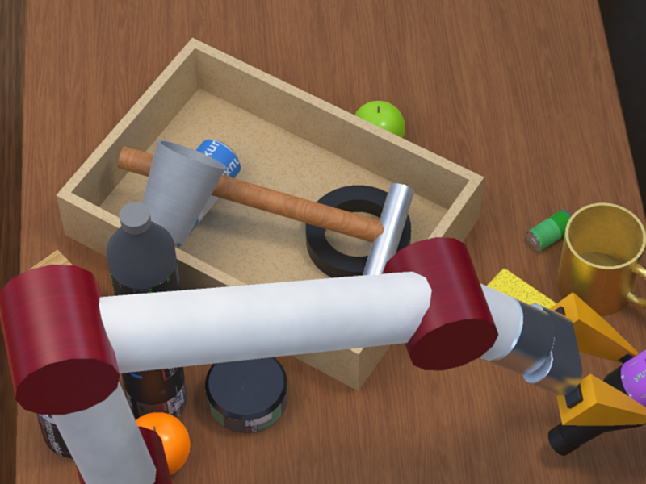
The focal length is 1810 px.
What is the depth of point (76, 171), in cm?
205.8
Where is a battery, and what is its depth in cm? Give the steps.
Pixel: (548, 231)
Edge pixels: (530, 243), (569, 218)
Size in pixels = sqrt((569 - 530)^2 + (243 - 218)^2) = 46 px
Real size: about 5.2 cm
Depth = focal length * real size / size in pixels = 1810 * 5.2 / 46 = 204.6 cm
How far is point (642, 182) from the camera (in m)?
2.660
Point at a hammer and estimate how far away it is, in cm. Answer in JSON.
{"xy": [309, 210], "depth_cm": 193.8}
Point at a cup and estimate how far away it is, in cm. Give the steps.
Pixel: (180, 187)
Edge pixels: (149, 175), (204, 206)
Size in pixels = sqrt((204 - 149)^2 + (206 - 175)^2) = 63 px
Real size: about 6.6 cm
Depth = focal length * real size / size in pixels = 1810 * 6.6 / 63 = 189.6 cm
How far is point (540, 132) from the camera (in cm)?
208.2
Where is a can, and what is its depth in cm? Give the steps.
Pixel: (247, 394)
Edge pixels: (207, 400), (287, 392)
Size in pixels = sqrt((287 - 207)^2 + (400 - 392)^2) = 80 px
Real size: about 8.2 cm
Depth = focal length * real size / size in pixels = 1810 * 8.2 / 80 = 185.5 cm
